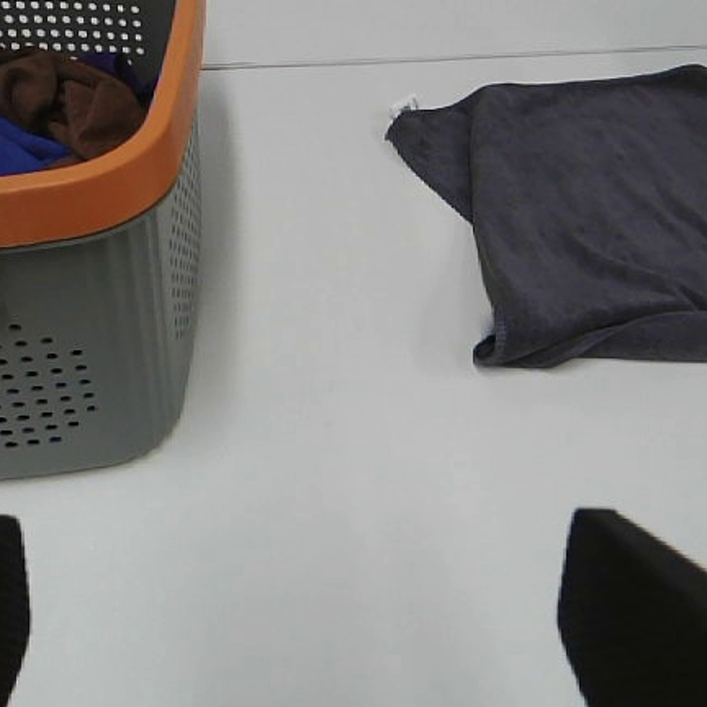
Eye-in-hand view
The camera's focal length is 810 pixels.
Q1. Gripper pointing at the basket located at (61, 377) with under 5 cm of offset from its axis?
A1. No.

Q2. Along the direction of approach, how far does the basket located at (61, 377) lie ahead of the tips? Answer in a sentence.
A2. Projected onto the approach axis, the distance from the fingertips to the basket located at (61, 377) comes to 0.228 m.

